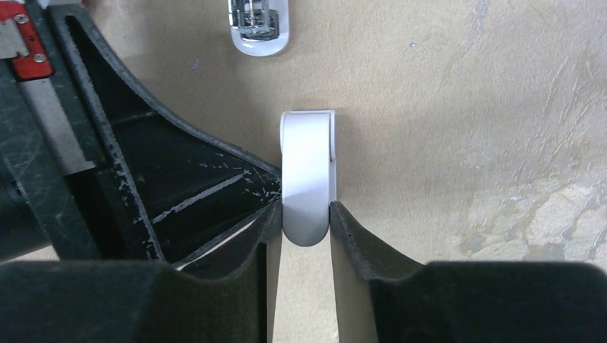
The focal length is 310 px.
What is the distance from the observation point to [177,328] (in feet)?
0.128

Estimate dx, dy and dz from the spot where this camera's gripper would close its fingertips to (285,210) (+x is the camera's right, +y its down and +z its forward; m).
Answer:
(-0.009, 0.000, -0.008)

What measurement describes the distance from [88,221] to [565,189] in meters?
0.233

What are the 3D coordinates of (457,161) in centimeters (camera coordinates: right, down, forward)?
(8.5, -0.9, 17.7)

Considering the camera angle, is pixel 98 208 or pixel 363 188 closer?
pixel 98 208

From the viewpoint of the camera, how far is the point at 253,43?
0.513 feet

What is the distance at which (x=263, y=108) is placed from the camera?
0.175 m

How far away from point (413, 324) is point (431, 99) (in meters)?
0.150

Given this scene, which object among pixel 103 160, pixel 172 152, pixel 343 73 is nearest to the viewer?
pixel 103 160

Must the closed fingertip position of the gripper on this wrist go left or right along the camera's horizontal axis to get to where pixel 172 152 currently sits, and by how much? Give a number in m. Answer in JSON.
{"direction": "left", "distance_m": 0.053}

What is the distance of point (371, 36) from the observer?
161 millimetres

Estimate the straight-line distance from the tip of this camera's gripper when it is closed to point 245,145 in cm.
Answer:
5.8

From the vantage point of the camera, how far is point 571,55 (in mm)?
158

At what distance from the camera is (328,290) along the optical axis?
8.11 inches

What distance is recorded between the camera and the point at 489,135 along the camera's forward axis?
0.562ft

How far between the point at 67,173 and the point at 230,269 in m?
0.066

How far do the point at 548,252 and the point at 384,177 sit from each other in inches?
4.47

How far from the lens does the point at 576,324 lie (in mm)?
31

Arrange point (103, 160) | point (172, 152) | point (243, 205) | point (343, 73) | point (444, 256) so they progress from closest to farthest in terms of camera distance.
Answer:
point (103, 160)
point (172, 152)
point (243, 205)
point (343, 73)
point (444, 256)

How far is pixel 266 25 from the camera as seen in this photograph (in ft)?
0.455

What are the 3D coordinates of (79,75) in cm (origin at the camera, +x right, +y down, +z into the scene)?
(-7.2, -3.2, 9.6)

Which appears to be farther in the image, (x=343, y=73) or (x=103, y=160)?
(x=343, y=73)

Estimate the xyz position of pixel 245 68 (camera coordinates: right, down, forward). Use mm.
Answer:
(-35, -59, 170)

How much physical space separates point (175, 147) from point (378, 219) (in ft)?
0.399

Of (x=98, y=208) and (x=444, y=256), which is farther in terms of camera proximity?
(x=444, y=256)

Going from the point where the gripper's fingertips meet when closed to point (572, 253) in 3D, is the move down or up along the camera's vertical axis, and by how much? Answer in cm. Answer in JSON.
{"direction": "down", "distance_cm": 3.2}

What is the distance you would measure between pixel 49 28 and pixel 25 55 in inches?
0.46
